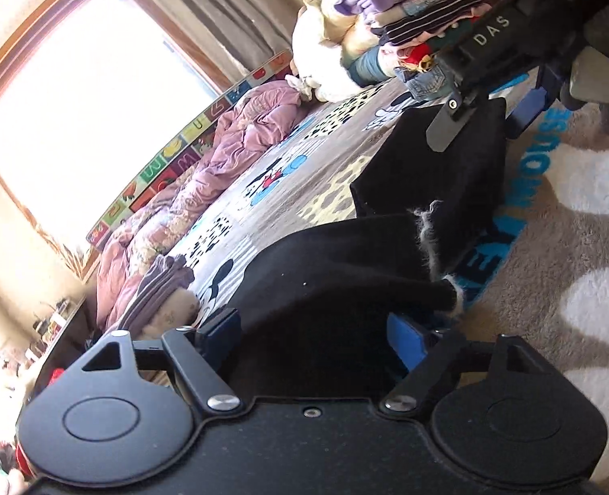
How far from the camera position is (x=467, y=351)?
0.280 feet

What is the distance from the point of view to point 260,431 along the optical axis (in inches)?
2.09

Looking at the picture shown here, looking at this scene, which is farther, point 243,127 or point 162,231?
point 243,127

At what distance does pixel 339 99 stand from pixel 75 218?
1736 millimetres

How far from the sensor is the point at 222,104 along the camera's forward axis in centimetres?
164.2

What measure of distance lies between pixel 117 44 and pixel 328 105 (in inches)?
63.12

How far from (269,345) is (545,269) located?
173 millimetres

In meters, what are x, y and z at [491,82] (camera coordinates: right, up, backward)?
(0.094, 0.084, -0.114)

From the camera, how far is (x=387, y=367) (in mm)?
166

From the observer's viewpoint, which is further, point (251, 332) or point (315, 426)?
point (251, 332)

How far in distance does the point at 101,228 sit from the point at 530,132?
197.4cm

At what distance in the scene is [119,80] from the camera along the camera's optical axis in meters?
1.488

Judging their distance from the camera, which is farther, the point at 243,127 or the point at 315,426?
the point at 243,127

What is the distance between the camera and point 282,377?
161 mm

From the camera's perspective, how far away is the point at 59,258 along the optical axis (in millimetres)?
1497

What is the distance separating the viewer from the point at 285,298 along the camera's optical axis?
169mm

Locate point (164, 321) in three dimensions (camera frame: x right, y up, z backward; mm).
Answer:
(-224, -117, -435)

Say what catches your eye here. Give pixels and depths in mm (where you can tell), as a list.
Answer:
- black garment (433, 179): 228 mm
- cartoon-print carpet (324, 155)
